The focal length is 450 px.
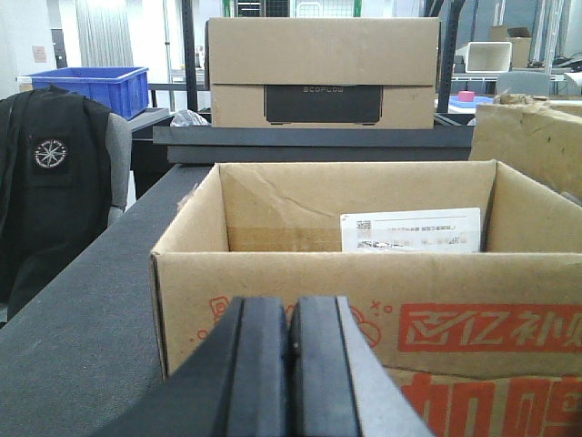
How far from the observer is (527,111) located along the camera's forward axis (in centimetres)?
32.8

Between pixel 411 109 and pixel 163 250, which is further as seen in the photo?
pixel 411 109

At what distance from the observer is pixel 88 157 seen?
3.659 feet

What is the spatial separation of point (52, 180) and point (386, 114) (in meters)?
0.79

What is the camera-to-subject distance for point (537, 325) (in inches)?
8.30

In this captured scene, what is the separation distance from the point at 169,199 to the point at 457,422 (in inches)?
24.87

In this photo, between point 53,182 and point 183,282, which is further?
point 53,182

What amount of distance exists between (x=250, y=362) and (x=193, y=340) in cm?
15.7

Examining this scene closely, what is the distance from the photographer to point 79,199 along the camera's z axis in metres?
1.11

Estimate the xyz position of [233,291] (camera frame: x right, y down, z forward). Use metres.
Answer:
(-0.022, 0.045, 0.213)

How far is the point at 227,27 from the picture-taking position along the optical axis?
3.047 feet

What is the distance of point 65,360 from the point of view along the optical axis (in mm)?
368

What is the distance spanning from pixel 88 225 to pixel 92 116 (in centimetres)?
26.9

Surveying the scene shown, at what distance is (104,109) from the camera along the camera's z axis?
1157 millimetres

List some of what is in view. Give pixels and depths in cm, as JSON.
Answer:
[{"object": "white label", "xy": [411, 230], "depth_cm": 34.2}, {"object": "closed box", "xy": [320, 64], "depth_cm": 94.0}, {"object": "grey deck", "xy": [82, 347], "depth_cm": 38.5}]

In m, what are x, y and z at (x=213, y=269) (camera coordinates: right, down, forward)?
(-0.031, 0.035, 0.211)

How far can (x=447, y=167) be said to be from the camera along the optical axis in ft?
1.11

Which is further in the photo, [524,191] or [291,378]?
[524,191]
